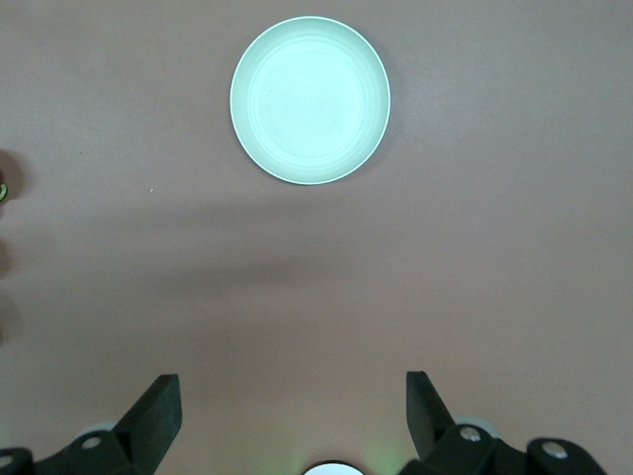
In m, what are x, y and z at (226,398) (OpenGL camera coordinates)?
(-0.165, -0.286, -0.684)

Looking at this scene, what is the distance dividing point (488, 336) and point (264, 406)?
407mm

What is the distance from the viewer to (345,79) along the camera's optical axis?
545mm

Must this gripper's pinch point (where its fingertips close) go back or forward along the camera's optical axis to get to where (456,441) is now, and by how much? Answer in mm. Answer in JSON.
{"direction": "back", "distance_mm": 63}

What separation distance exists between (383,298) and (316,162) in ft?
0.798

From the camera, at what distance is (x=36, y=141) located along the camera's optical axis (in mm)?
587

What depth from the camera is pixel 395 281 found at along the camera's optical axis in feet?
2.026

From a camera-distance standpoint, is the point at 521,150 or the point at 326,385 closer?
the point at 521,150

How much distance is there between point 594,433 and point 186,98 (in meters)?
0.883

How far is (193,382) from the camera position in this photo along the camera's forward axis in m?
0.678

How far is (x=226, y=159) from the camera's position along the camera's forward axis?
583 millimetres

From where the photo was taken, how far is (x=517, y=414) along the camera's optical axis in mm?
666

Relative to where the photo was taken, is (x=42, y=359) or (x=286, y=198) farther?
(x=42, y=359)

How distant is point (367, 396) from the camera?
672mm

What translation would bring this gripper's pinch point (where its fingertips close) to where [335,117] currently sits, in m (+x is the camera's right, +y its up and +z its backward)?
(0.035, 0.237, -0.394)

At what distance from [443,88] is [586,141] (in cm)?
22.2

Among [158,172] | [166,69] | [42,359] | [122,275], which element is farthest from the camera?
[42,359]

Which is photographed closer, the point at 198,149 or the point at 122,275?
the point at 198,149

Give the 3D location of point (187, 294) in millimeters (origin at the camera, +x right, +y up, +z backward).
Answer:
(-220, -93, -639)

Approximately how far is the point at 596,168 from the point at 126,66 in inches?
27.91

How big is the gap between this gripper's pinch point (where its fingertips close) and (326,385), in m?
0.543

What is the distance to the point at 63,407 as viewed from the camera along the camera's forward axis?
0.701m

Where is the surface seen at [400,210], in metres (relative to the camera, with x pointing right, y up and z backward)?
(0.125, 0.044, -0.589)

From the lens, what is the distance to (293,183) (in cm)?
58.4

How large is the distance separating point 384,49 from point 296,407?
0.601 m

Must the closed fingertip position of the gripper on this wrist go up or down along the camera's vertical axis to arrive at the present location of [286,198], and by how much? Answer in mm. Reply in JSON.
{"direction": "up", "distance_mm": 123}

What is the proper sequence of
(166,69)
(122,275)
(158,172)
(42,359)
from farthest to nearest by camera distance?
(42,359), (122,275), (158,172), (166,69)
